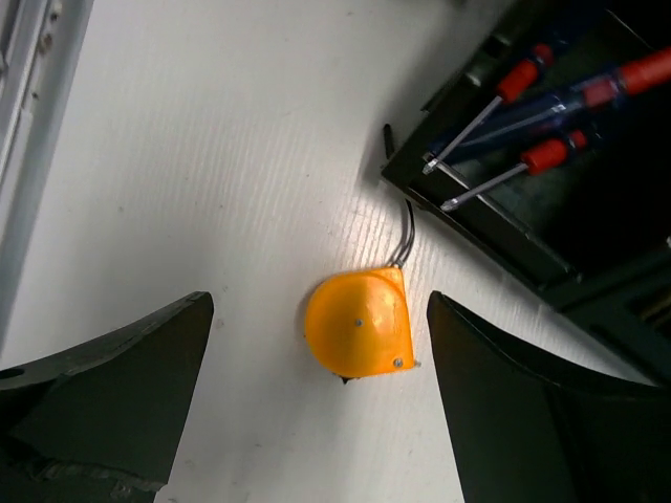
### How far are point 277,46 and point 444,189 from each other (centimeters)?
Around 12.5 cm

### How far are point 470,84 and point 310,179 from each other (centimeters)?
Around 9.9 cm

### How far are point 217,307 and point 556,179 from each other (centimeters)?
Around 21.1 cm

